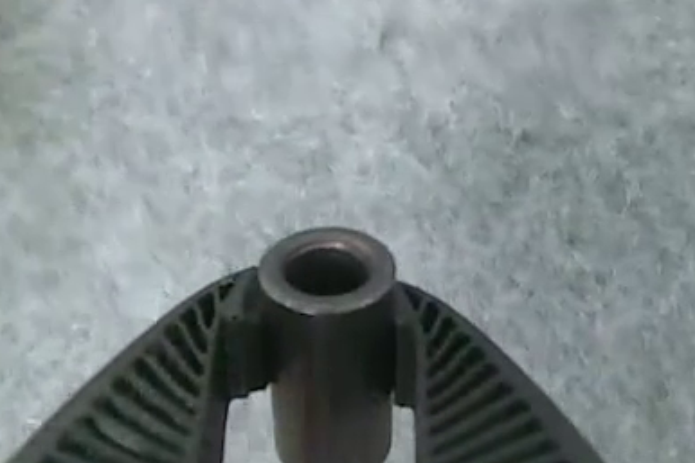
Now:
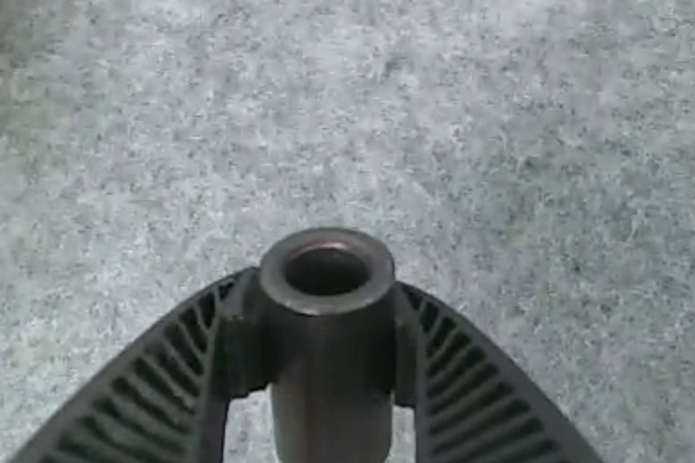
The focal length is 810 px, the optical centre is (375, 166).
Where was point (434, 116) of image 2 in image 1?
[430, 87]
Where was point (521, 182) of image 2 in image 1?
[516, 155]
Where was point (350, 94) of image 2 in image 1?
[345, 65]
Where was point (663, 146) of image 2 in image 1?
[659, 117]
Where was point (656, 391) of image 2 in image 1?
[649, 363]
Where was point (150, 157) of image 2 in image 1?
[143, 131]
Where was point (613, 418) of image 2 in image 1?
[606, 390]
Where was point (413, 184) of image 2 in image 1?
[408, 157]
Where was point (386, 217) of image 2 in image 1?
[382, 191]
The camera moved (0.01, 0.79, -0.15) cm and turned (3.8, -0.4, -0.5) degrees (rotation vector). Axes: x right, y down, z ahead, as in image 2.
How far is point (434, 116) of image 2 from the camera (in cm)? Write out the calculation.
Same point in image 1: (430, 87)
Lens distortion: small
Without the rotation = (430, 87) rotated by (-3.8, 0.4, 0.5) degrees = (436, 141)
Shift in y = 141 - 116 = 25 px
Pixels from centre = 141 - 166 = -25 px
Depth = (focal length * move down - pixels from centre * move ahead) / shift = (810 * 0.79 - (-25) * (-0.15)) / 25 = (639.9 - 3.75) / 25 = 636.15 / 25 = 25.4 cm
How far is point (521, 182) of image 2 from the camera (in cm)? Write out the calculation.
Same point in image 1: (516, 155)
Lens distortion: small
Without the rotation = (516, 155) rotated by (-3.8, 0.4, 0.5) degrees = (522, 210)
Shift in y = 210 - 182 = 28 px
Pixels from centre = 210 - 166 = 44 px
Depth = (focal length * move down - pixels from centre * move ahead) / shift = (810 * 0.79 - 44 * (-0.15)) / 28 = (639.9 - (-6.6)) / 28 = 646.5 / 28 = 23.1 cm
